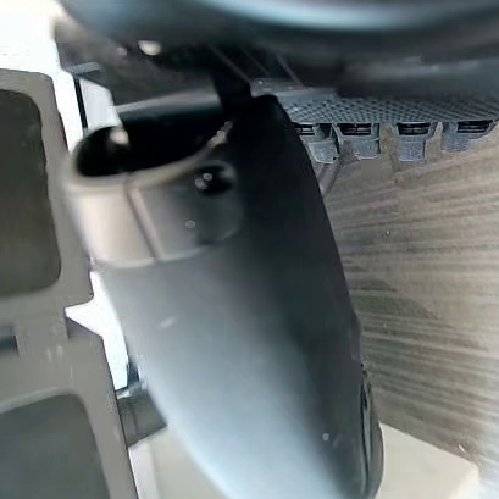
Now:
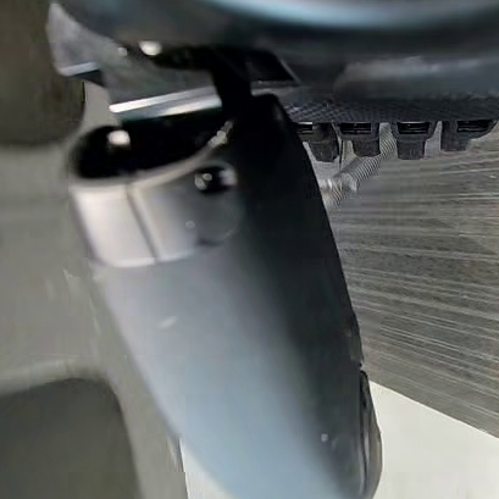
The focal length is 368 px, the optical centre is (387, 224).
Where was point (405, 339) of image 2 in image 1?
hidden
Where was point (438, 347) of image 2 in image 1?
[369, 366]
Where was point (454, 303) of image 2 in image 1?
[376, 328]
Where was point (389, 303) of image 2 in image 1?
hidden
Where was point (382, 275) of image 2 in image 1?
hidden
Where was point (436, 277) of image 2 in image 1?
[361, 307]
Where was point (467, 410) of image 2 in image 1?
[395, 418]
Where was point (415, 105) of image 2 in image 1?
on the gripper
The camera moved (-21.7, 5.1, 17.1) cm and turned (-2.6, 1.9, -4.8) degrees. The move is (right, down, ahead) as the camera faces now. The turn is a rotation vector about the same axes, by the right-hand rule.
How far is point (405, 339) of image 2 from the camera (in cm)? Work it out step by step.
Match in image 1: hidden, so can't triangulate
Depth ≈ 85.8 cm
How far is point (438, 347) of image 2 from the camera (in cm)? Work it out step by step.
Match in image 1: (369, 366)
Lens distortion: small
With the camera's turn undone = (369, 366) rotated by (2.6, -1.9, 4.8) degrees = (346, 345)
Disparity in x = 346 − 438 = -92 px
Pixels from centre = 346 − 387 = -41 px
Depth = (focal length × move right − pixels from centre × move ahead) / disparity = (368 × (-21.7) − (-41) × 17.1) / (-92) = (-7985.6 − (-701.1)) / (-92) = -7284.5 / (-92) = 79.2 cm
